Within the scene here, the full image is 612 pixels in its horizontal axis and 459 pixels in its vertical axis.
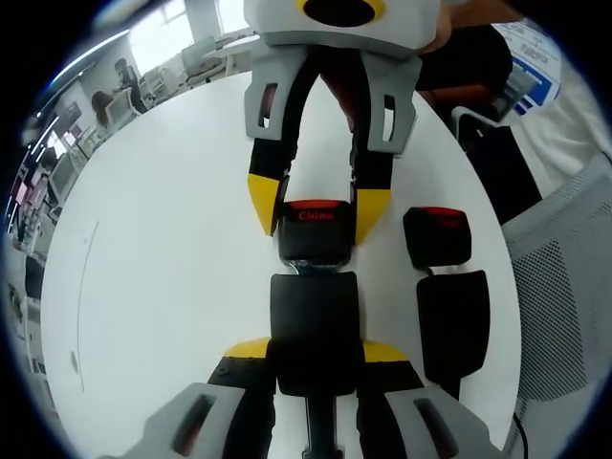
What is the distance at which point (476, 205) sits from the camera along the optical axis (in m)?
0.166

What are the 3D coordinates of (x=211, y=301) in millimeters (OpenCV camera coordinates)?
(-79, 45, 137)

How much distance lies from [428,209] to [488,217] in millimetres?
112

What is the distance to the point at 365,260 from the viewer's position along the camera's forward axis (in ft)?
0.482

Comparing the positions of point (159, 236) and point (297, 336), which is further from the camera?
point (159, 236)

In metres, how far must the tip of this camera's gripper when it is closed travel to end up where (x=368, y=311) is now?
0.039

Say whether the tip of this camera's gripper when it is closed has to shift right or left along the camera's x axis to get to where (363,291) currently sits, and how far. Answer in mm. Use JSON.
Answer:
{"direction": "right", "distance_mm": 31}

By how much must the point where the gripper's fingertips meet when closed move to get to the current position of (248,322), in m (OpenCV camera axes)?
(-0.051, -0.002, 0.015)

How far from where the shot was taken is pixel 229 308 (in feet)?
0.443

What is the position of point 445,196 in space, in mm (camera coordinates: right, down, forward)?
(132, -47, 170)

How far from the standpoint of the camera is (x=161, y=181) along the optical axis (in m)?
0.194

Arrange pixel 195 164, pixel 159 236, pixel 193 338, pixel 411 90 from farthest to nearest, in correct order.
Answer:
pixel 195 164 > pixel 159 236 > pixel 193 338 > pixel 411 90

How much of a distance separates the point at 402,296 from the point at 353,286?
0.054 meters

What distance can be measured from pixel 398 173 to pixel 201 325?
22.2 cm

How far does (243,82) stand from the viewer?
0.997 ft

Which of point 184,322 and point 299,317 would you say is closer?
point 299,317

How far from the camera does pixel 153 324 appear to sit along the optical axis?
0.127 meters

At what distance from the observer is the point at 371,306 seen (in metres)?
0.133

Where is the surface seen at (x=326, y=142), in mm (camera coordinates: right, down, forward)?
(13, -110, 201)

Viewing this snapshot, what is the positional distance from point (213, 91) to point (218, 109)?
12.7cm

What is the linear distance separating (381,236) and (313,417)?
0.446ft

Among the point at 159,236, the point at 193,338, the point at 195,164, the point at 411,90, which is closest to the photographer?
the point at 411,90

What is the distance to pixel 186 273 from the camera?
0.146 meters

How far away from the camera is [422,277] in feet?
0.457

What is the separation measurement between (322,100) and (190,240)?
254 mm

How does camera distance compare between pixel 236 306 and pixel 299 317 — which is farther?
pixel 236 306

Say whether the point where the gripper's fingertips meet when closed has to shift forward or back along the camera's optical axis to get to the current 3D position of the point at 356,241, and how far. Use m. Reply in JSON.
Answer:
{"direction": "forward", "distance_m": 0.026}
